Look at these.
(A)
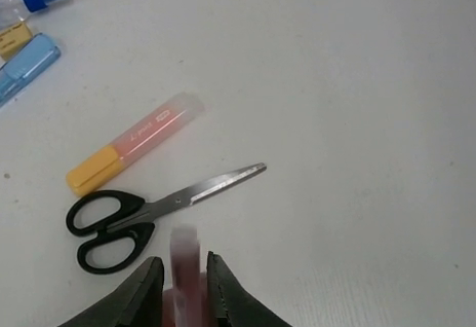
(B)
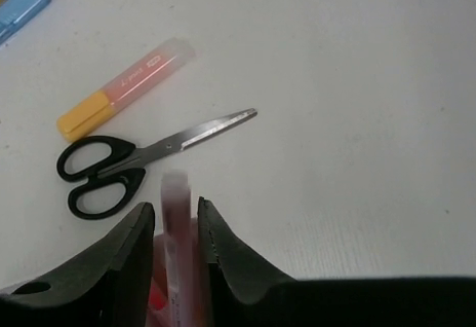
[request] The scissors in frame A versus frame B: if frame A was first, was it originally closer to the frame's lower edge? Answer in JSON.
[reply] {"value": "yes"}
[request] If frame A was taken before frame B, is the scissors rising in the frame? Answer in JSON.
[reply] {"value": "yes"}
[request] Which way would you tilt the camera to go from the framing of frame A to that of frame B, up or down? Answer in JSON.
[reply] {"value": "down"}
